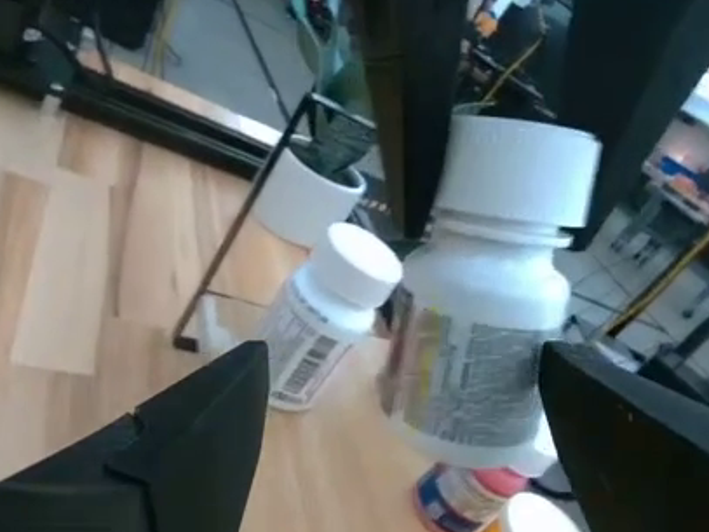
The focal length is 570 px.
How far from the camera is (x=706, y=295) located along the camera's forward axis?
10.263 ft

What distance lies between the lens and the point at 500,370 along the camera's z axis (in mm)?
104

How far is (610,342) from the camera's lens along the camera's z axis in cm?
299.6

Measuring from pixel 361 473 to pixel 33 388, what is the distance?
6.71 inches

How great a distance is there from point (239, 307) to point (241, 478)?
26.2 cm

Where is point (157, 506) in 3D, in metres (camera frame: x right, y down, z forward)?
(-0.021, 0.026, 0.061)

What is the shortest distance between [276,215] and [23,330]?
26.7 cm

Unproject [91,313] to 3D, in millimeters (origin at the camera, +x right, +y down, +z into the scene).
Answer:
(-158, 28, 337)

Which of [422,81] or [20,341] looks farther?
[20,341]

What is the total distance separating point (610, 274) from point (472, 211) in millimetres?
4447

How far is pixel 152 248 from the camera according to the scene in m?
0.420

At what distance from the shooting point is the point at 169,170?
1.725 ft

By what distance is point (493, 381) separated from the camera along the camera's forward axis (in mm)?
105

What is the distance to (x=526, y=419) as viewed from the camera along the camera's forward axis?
4.33 inches

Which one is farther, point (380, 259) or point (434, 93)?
point (380, 259)

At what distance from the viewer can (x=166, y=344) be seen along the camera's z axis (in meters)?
0.352

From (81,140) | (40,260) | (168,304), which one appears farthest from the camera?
(81,140)

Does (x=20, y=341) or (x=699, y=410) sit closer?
(x=699, y=410)

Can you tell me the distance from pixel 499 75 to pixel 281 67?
1.814 meters

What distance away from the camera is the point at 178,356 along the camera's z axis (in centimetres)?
34.8

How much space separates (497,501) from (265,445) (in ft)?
0.377

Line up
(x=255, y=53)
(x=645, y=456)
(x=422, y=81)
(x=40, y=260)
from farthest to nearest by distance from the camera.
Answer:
1. (x=255, y=53)
2. (x=40, y=260)
3. (x=422, y=81)
4. (x=645, y=456)

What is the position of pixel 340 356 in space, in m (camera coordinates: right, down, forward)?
(-0.007, 0.045, 0.282)
